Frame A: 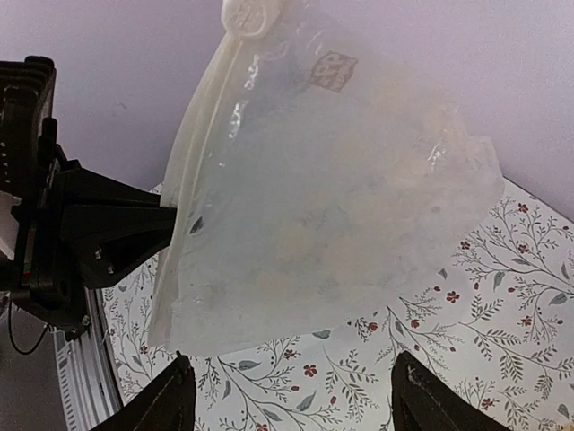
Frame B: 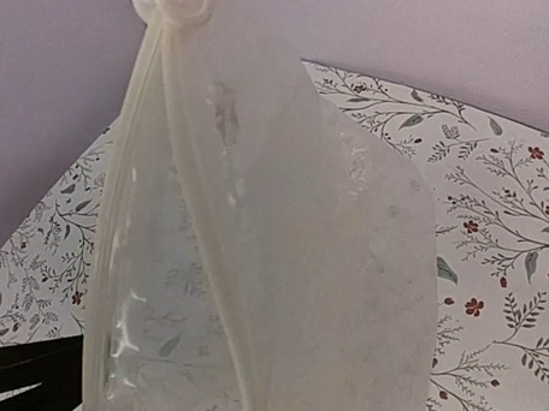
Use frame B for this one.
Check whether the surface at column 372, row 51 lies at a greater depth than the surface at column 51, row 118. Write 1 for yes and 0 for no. 0
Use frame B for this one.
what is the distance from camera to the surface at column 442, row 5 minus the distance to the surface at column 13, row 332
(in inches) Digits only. -2.9
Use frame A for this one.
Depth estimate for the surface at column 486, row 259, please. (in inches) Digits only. 13.9
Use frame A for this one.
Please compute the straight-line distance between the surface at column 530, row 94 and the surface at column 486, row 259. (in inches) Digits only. 9.4
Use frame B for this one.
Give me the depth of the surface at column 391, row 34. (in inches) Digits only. 18.0
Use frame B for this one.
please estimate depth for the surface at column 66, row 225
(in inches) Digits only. 21.3
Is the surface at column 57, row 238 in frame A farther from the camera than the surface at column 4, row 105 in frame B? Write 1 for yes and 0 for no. 0
